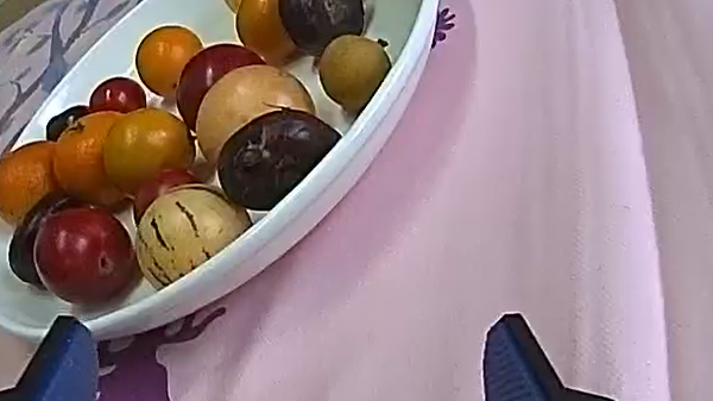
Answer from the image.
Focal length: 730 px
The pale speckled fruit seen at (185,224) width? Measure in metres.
0.035 metres
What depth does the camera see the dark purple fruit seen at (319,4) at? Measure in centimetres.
29.8 centimetres
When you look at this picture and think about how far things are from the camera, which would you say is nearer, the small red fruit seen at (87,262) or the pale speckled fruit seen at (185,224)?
The pale speckled fruit
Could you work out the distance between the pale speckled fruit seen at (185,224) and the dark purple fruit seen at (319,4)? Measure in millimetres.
116 millimetres
